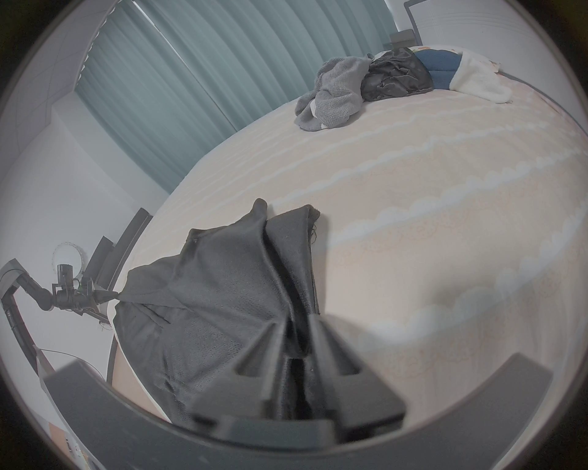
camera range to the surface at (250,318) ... 0.133m.
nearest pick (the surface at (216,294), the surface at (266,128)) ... The surface at (216,294).
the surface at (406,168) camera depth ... 0.128m.
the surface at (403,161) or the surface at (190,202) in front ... The surface at (403,161).
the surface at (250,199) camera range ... 0.233m.
